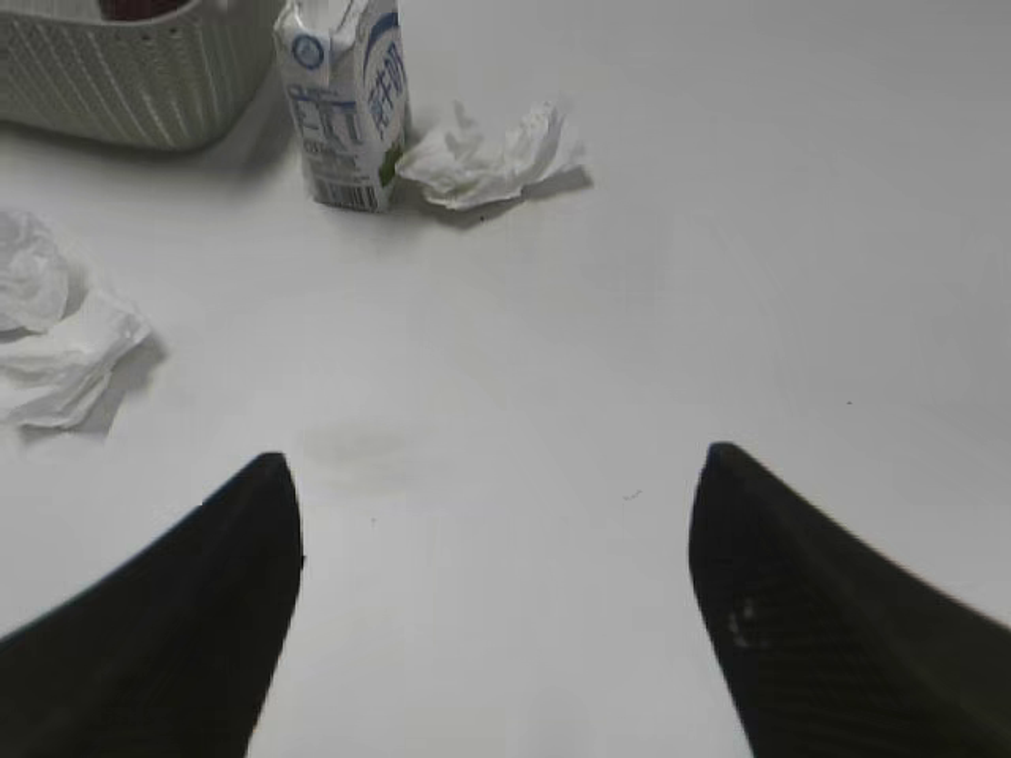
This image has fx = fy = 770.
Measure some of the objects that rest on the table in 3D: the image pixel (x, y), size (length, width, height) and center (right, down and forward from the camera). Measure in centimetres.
white crumpled tissue: [455, 168], [9.7, 3.9, 4.0], [-0.8, -11.3, 39.9] cm

